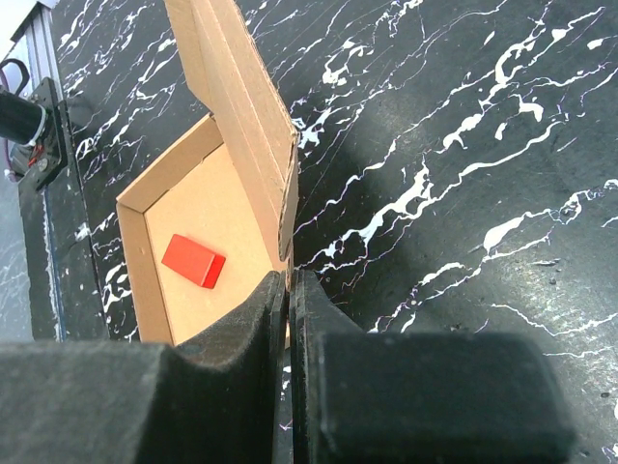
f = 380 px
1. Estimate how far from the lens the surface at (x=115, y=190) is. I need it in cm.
42.6 cm
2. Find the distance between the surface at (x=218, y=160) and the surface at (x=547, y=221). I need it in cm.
26.4 cm
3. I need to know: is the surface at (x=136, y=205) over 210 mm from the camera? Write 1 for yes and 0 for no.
1
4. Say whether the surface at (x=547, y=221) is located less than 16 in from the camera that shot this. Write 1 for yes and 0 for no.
1
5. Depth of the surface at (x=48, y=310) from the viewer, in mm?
438 mm
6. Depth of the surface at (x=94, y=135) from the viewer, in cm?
48.1 cm
